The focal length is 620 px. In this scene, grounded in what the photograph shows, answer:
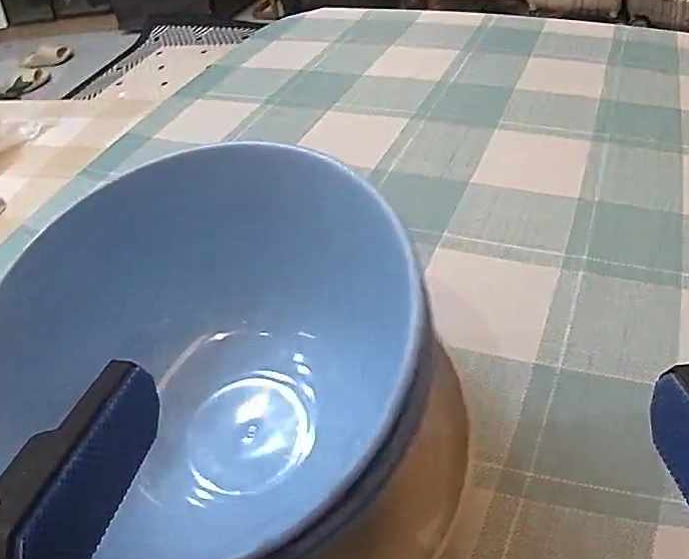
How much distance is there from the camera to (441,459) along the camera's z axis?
0.246m

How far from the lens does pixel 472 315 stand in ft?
1.172

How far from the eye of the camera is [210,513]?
0.240 meters

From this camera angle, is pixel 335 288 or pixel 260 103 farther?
pixel 260 103

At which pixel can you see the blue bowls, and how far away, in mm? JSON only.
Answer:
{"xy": [217, 310], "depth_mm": 279}

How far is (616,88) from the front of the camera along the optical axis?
0.528m

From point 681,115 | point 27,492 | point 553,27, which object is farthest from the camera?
point 553,27

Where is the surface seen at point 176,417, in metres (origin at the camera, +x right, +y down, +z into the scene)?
(-0.078, 0.065, 0.272)

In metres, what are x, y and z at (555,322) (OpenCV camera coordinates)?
(0.121, 0.027, 0.342)

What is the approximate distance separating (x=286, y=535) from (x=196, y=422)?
13.3 cm

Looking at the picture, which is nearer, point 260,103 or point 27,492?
point 27,492

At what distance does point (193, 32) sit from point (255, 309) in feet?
7.362

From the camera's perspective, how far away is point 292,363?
265 mm

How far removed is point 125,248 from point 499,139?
33.6cm

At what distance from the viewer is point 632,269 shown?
36.0 cm

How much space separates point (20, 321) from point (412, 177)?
0.316 m

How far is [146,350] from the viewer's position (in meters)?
0.274

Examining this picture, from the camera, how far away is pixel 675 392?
0.316ft
